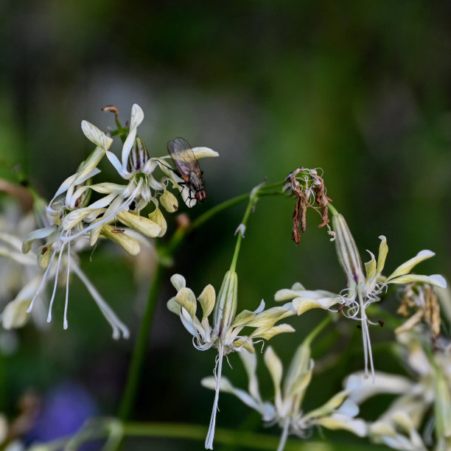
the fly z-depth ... 15 cm.
